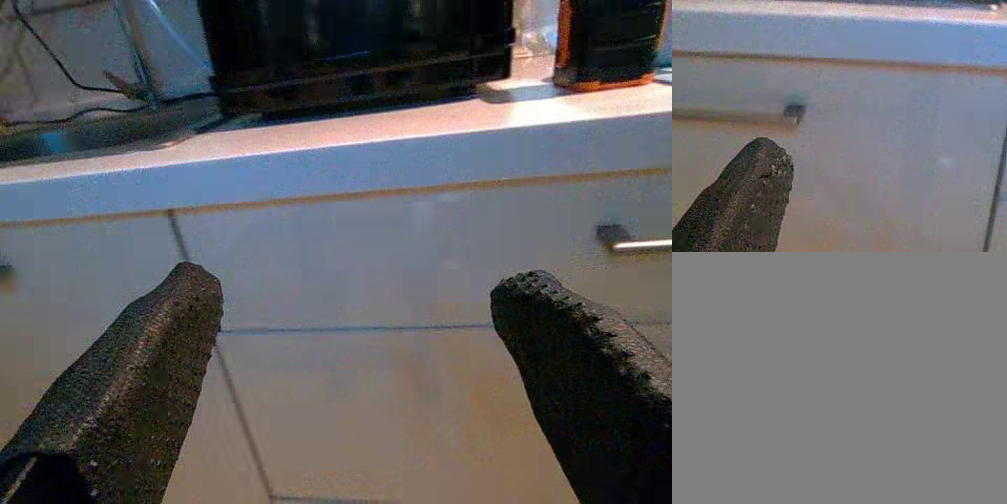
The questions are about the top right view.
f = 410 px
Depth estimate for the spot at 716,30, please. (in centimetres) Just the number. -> 34.5
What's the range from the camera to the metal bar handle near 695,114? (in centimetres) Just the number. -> 38.3
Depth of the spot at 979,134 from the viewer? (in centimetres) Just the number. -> 35.5
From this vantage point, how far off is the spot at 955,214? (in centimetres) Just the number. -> 40.0
